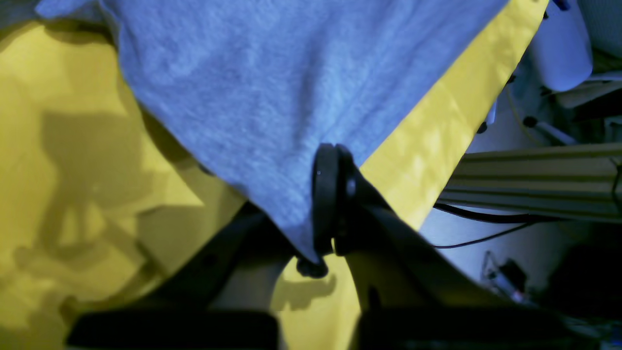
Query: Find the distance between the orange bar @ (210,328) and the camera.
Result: Not in the image.
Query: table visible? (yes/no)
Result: Yes.
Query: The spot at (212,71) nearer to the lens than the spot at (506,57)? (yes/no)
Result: Yes.
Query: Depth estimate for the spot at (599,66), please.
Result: 101.2 centimetres.
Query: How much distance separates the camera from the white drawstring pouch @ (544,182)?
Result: Not in this picture.
